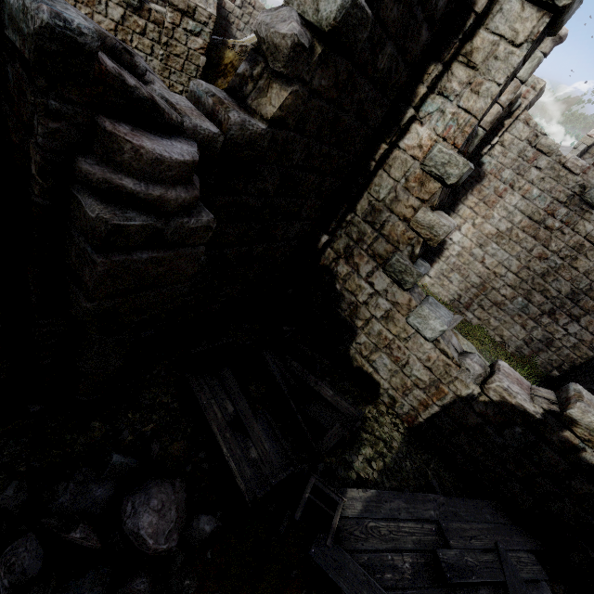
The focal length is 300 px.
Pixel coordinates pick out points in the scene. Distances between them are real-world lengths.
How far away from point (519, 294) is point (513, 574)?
10804 millimetres

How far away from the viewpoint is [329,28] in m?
2.99

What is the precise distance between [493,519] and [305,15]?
8291 mm

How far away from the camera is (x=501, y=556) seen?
4.91m

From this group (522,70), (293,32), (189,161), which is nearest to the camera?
(189,161)

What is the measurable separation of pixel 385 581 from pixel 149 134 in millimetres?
5725

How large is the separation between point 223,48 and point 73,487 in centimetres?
1230

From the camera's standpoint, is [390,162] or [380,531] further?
[390,162]

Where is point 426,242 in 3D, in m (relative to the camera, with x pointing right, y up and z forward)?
(2.44, 1.02, 5.61)

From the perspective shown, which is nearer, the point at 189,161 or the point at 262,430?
the point at 189,161

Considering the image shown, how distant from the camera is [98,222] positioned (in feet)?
6.34

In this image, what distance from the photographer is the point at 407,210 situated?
5668mm

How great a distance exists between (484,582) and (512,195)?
12663 millimetres

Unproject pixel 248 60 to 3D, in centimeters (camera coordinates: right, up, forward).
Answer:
(-55, 265, 333)

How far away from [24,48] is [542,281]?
1549 cm

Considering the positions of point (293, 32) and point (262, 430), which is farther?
point (262, 430)

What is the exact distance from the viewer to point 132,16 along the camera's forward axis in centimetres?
887

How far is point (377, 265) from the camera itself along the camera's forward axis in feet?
20.4

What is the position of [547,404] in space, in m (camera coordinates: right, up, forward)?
(4.41, -1.89, 5.23)

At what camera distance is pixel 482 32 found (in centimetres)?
454

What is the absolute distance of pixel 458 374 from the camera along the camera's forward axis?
5797 mm

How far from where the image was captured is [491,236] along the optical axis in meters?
12.6

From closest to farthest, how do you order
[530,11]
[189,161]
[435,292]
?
[189,161] < [530,11] < [435,292]
